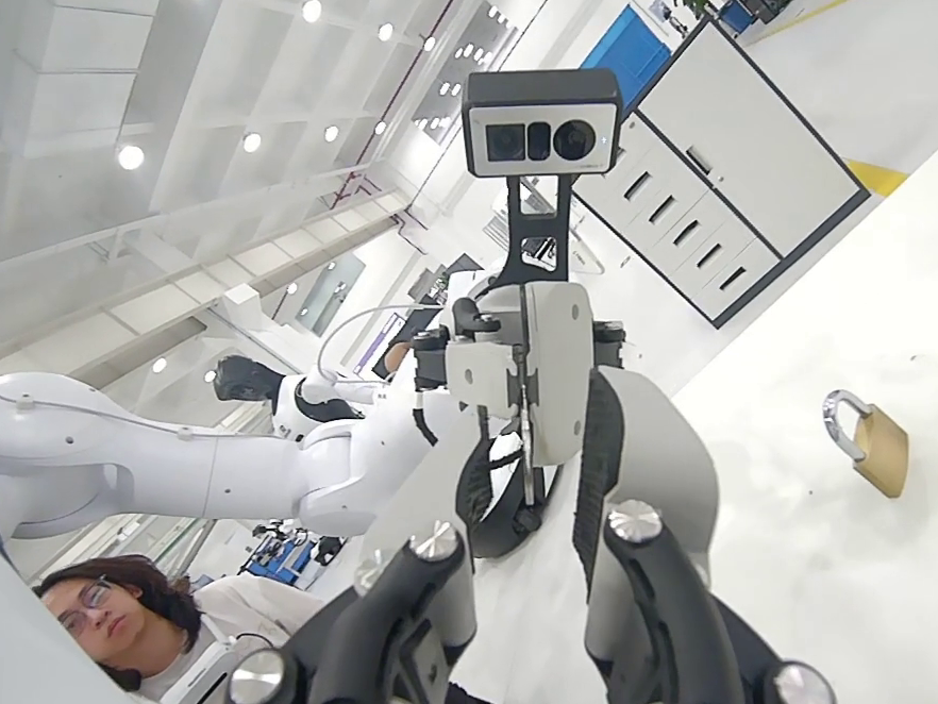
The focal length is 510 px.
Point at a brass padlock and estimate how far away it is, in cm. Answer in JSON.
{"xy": [872, 448], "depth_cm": 27.6}
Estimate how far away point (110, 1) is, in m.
2.908
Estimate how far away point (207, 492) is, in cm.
46.1
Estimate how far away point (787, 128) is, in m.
1.768
